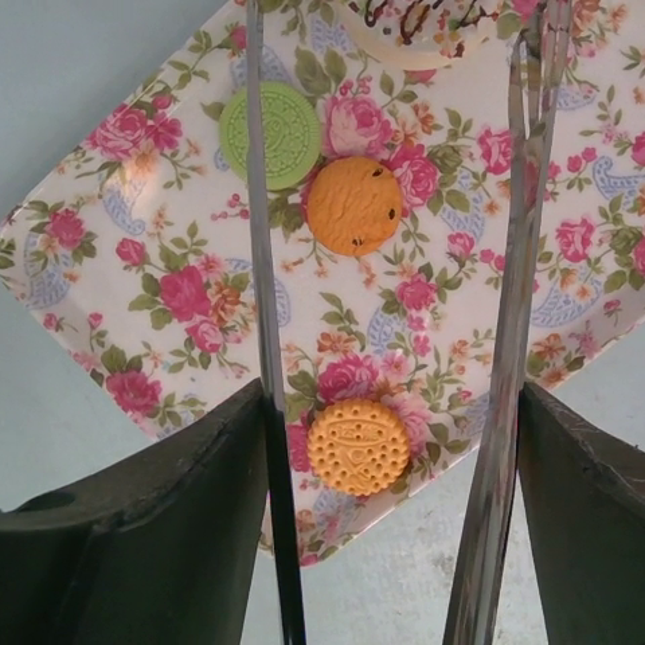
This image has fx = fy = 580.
[request] Pulling the flowered tray near (640,269) to centre it in the picture: is the trailing edge its left or right side?
[reply] right
[request] Pushing the flowered tray near (640,269) from its left side in the image, would it travel toward the edge or the middle of the photo?
[reply] the edge
